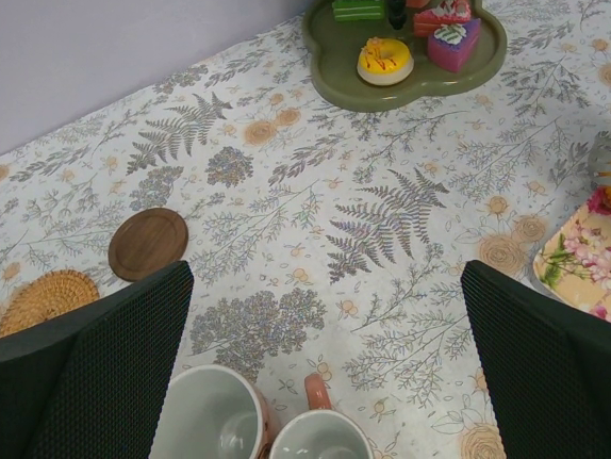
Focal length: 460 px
**Question:** Would a depth camera at this viewpoint give the mug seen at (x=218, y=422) a lesser depth reading than the yellow-iced donut?
**Answer:** yes

**Question:** If I stand where the camera is, which way do I move my hand to go from the mug to the yellow-iced donut, right or left?
**Answer:** right

**Question:** From this camera angle, which side of the yellow-iced donut should you search to find the mug: left or right?
**Answer:** left

